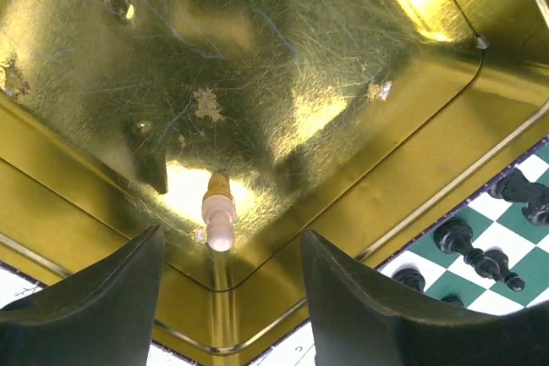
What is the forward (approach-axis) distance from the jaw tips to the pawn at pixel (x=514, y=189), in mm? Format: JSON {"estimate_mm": 29}
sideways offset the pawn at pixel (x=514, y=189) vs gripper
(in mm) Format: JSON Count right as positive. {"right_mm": 134}
